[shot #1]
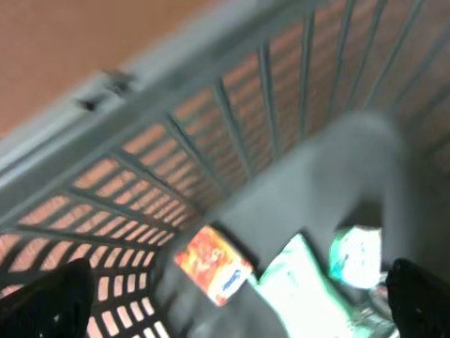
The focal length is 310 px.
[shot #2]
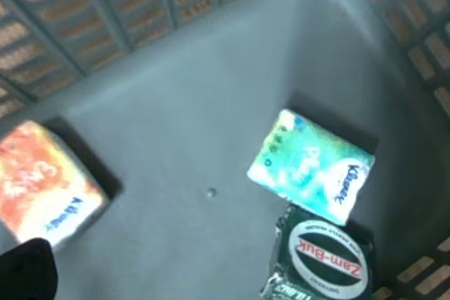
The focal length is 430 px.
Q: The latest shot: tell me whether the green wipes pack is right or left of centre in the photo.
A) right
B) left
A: A) right
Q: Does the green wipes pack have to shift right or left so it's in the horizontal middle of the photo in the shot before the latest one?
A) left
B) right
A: A) left
